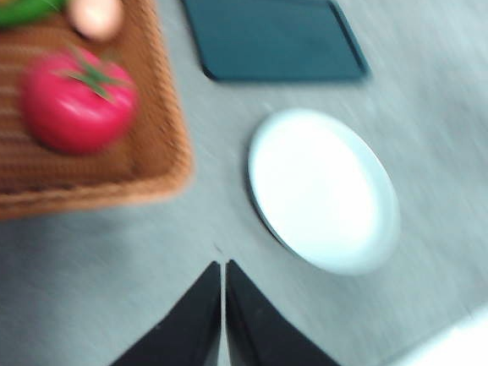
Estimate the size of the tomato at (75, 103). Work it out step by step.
True size: about 7.6 cm
Opposite edges: (54, 149), (97, 58)
Apparent size = sqrt((97 - 54)^2 + (149 - 58)^2) = 101 px
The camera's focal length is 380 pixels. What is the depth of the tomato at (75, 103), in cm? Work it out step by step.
Depth = focal length * true size / apparent size = 380 * 7.6 / 101 = 28.6 cm
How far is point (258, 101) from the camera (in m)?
0.453
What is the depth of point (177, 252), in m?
0.336
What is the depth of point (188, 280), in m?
0.330
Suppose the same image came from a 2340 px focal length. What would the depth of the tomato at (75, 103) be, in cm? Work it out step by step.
Depth = focal length * true size / apparent size = 2340 * 7.6 / 101 = 176.1 cm
